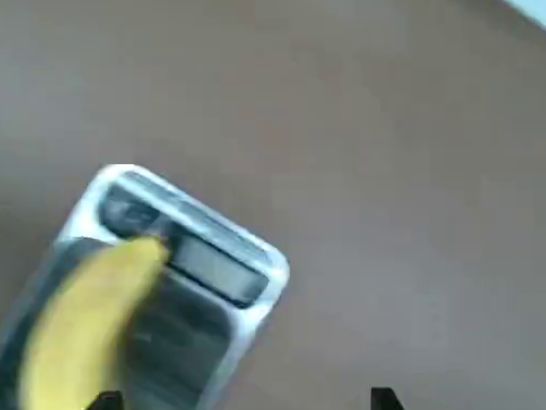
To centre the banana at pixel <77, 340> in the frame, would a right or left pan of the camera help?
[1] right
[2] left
2
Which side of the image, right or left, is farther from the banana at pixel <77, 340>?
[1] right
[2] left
1
